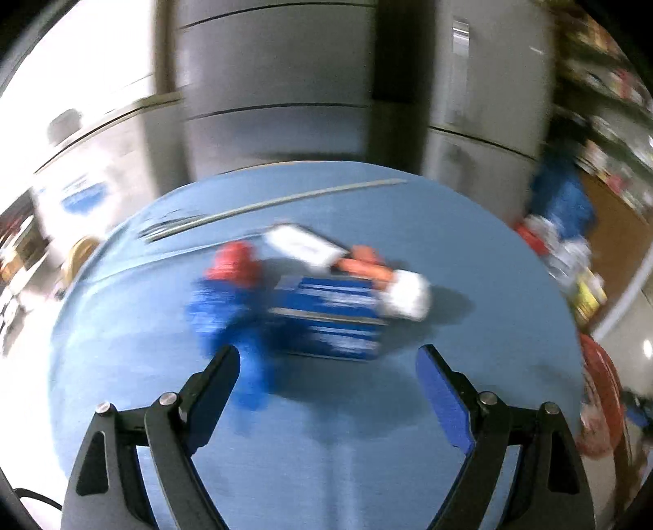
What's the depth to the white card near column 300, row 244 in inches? Around 13.0 inches.
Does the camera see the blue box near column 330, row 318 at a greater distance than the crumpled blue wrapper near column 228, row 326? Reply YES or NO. YES.
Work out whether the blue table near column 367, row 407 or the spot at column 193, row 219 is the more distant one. The spot at column 193, row 219.
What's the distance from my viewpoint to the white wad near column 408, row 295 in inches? Around 9.3 inches.
